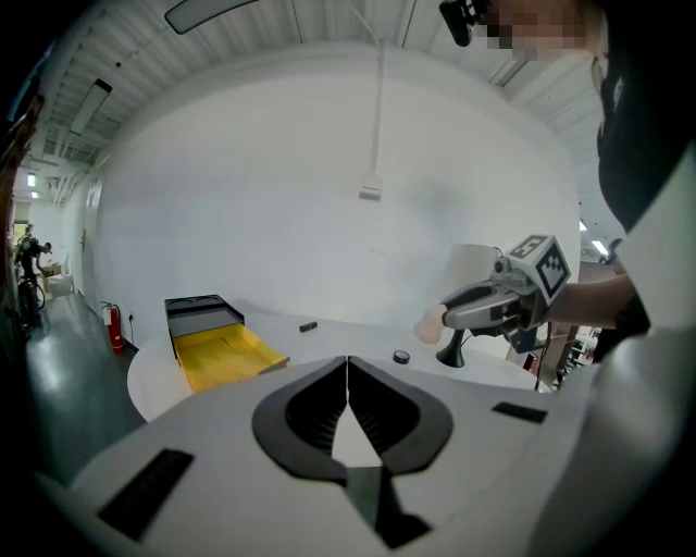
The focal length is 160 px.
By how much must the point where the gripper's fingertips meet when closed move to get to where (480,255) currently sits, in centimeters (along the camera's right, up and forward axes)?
(34.3, 11.2, 24.8)

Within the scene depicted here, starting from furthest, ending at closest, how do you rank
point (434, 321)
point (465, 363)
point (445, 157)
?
point (445, 157) > point (465, 363) > point (434, 321)

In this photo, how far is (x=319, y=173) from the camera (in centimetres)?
63.6

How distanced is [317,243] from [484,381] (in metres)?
0.754

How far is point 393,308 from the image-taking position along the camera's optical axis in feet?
2.280

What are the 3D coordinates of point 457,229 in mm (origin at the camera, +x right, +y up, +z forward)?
(512, 222, 655)

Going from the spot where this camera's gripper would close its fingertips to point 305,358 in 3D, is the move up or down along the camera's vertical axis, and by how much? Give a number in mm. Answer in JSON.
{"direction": "down", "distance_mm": 167}

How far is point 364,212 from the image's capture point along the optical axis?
654 millimetres

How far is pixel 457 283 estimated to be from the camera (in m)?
0.387

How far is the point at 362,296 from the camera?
27.18 inches

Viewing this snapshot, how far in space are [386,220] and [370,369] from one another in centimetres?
65.7

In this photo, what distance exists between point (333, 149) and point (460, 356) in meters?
0.944

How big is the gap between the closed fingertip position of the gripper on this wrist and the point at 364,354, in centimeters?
40.8

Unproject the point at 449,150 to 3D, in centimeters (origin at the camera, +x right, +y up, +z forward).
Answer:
(51.2, 62.6, 61.0)

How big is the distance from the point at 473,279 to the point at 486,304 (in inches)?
9.44

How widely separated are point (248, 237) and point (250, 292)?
0.815ft

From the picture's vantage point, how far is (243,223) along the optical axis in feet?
2.170

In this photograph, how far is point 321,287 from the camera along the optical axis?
688 millimetres

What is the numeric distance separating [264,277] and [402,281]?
604 mm

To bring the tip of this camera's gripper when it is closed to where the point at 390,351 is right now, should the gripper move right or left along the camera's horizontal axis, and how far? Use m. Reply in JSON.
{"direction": "right", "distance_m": 0.140}

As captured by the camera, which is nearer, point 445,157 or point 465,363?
point 465,363

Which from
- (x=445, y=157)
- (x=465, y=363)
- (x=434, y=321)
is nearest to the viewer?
(x=434, y=321)

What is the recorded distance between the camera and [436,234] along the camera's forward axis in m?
0.659

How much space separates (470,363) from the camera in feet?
1.412

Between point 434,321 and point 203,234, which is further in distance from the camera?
point 203,234

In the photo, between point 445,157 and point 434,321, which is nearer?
point 434,321

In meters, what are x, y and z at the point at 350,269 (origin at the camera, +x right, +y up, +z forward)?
(0.021, 0.034, 0.679)
